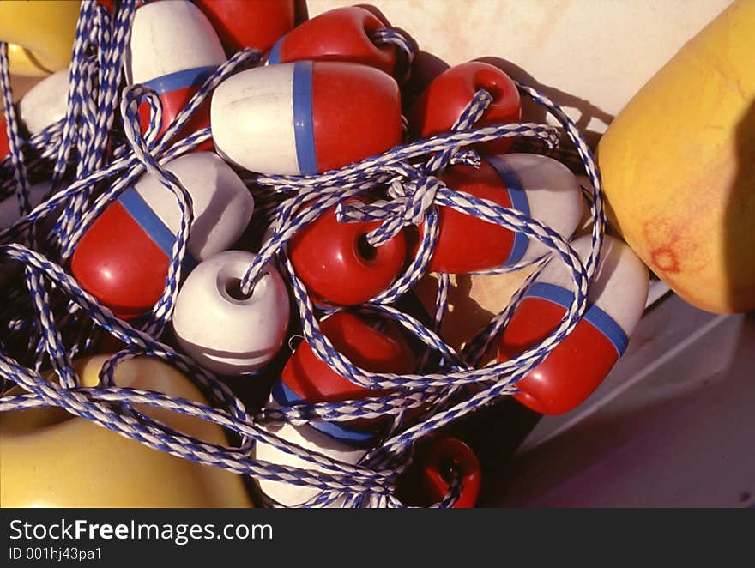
29 cm — is the buoy with blue band at (305, 116) closer than that to the camera?
Answer: nope
How far back from the lens is the rope knot (cm)?
Answer: approximately 71.2 cm
If I'm looking through this camera, how far away is the spot at (691, 253) (cm)?
Answer: approximately 74.0 cm
Tell me the distance between the buoy with blue band at (305, 116) and the rope knot at (395, 208). Report lengths in cm.
Answer: approximately 8.4 cm
Check the photo: how much farther is the spot at (455, 333) than the spot at (208, 310) (cm)?
Answer: approximately 14.4 cm
Estimate depth: the spot at (143, 432). Report lengths in cm.
Answer: approximately 66.0 cm
